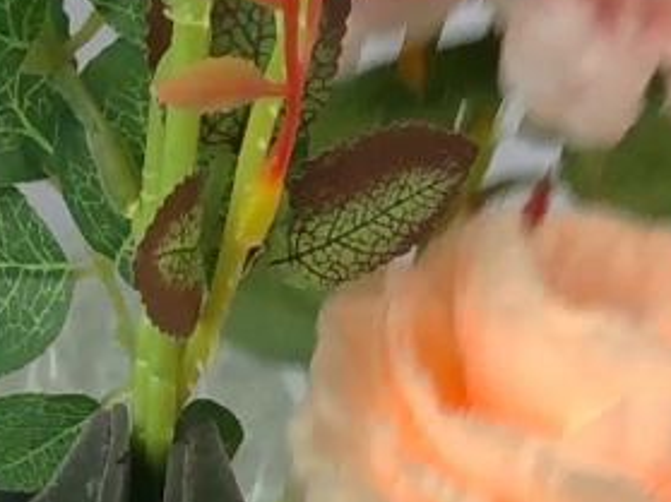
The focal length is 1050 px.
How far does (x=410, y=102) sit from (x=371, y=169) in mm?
36

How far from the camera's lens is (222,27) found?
105 millimetres

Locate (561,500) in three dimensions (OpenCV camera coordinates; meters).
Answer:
(0.027, 0.030, 0.129)

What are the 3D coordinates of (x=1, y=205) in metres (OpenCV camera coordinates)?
(-0.046, -0.006, 0.140)

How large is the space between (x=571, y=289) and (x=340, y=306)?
31 millimetres

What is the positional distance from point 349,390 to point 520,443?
26 millimetres

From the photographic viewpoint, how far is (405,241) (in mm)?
133

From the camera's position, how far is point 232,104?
4.22 inches

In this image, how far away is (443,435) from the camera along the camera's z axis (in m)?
0.136

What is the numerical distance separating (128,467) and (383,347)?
1.74 inches

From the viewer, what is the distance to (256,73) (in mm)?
106

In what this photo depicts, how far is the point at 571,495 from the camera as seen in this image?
129 millimetres

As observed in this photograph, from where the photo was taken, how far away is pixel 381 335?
0.146m

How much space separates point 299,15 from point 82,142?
34 millimetres

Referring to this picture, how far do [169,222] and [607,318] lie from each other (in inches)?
2.40

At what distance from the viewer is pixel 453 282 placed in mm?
149

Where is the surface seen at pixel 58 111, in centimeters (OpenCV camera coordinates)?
(-3.3, -1.7, 12.3)

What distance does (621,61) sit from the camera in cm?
13.9
